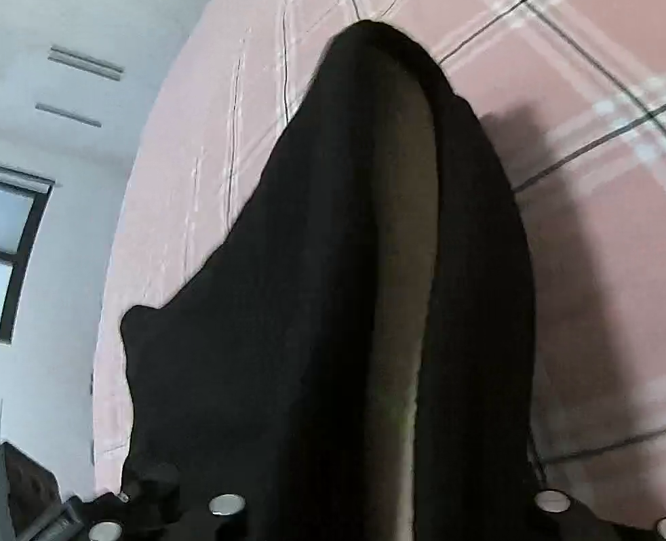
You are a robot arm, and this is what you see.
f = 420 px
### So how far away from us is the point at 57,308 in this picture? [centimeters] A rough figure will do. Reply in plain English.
The distance between the lens and the point at 57,308 is 228cm.

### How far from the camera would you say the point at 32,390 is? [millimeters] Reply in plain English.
Along the camera's viewing axis, the point at 32,390 is 1986mm out.

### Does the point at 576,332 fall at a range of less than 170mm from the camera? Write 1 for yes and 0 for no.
1

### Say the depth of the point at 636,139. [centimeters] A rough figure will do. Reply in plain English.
The depth of the point at 636,139 is 12cm.

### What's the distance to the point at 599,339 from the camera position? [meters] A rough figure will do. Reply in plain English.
In this image, the depth of the point at 599,339 is roughly 0.12m.

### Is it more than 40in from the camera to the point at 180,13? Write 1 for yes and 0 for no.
1

